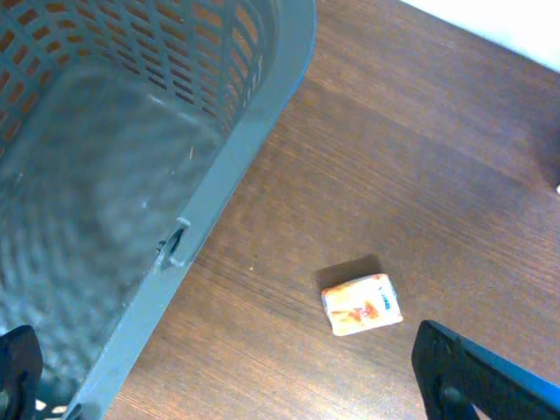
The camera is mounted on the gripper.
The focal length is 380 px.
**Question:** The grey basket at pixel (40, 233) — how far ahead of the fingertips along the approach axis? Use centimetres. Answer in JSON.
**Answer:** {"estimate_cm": 31.1}

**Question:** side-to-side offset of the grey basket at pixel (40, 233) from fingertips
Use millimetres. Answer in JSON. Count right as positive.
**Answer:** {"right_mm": -221}

